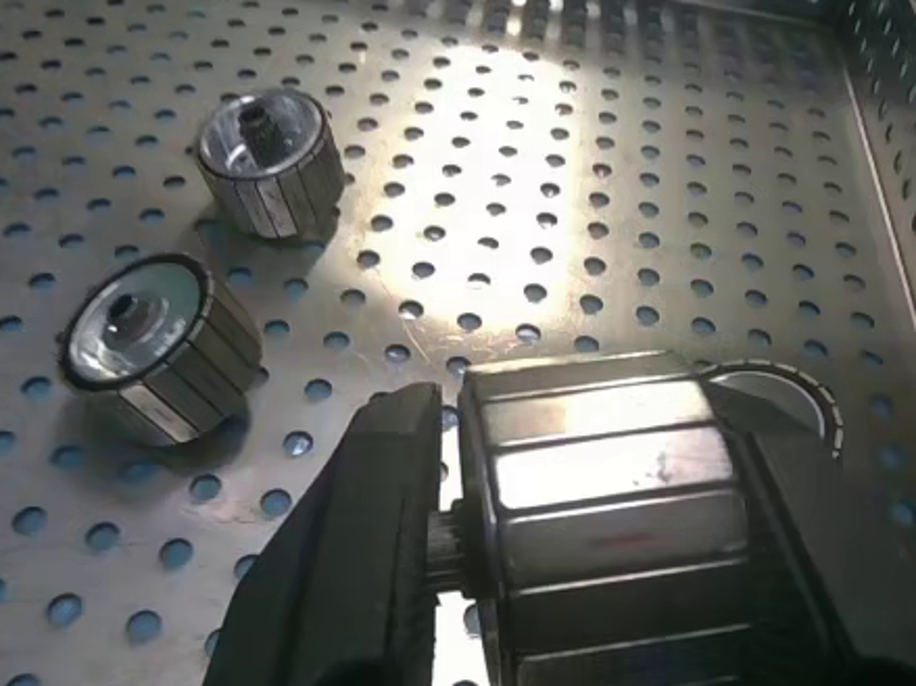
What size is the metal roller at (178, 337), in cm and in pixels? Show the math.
Real size: about 3.3 cm
Edge pixels: (105, 411), (226, 290)
Apparent size = sqrt((226 - 105)^2 + (411 - 290)^2) = 171 px
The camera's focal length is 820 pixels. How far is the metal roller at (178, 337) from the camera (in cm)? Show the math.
Distance from the camera = focal length * real size / apparent size = 820 * 3.3 / 171 = 15.8 cm
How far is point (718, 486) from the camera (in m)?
0.079
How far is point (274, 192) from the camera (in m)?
0.207
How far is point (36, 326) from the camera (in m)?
0.197
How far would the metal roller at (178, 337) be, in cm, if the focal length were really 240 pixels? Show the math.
Distance from the camera = focal length * real size / apparent size = 240 * 3.3 / 171 = 4.6 cm
